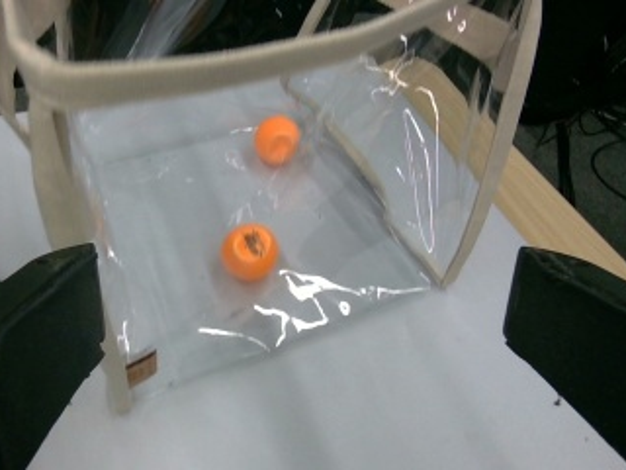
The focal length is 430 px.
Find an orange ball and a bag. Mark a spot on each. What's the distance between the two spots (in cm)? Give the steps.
Orange ball: at (278, 132), depth ≈ 35.7 cm
Bag: at (249, 128), depth ≈ 40.0 cm
Gap across the image ≈ 3.0 cm
Depth gap = 40.0 - 35.7 = 4.3 cm
Total distance = √(gap across the image² + depth gap²) = √(3.0² + 4.3²) = 5.2 cm
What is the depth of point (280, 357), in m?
0.285
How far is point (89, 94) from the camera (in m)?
0.094
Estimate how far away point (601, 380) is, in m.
0.070
